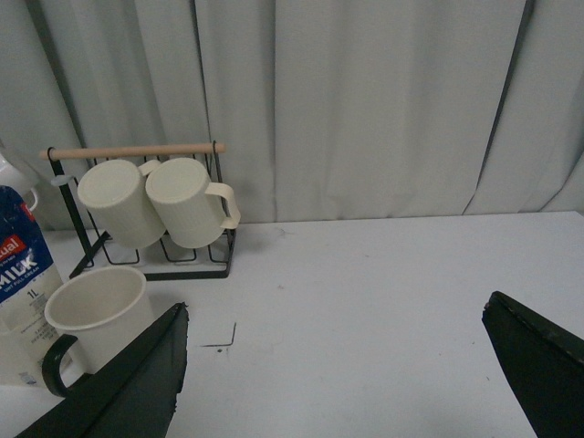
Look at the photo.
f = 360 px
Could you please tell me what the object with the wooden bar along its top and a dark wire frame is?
It is a small rack for holding cups or mugs.
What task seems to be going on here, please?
Possibly arranging mugs on a rack.
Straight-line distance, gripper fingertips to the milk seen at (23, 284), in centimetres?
Approx. 34.3 cm.
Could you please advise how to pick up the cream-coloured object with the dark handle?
Please grip it gently by its handle or rim and keep it steady so that it doesn't knock into the things beside it.
